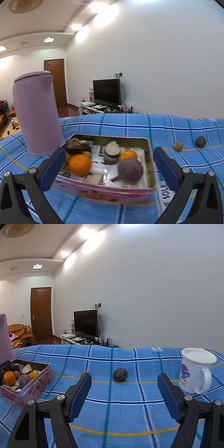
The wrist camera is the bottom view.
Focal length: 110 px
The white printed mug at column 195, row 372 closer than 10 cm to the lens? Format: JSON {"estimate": false}
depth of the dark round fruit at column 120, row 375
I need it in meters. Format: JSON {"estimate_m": 0.289}
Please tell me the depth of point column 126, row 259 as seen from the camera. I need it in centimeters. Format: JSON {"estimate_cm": 135.3}
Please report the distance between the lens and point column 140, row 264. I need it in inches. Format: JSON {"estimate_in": 48.2}
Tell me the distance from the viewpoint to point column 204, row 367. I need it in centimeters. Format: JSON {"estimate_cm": 17.6}
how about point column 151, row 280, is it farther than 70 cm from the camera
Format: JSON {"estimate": true}
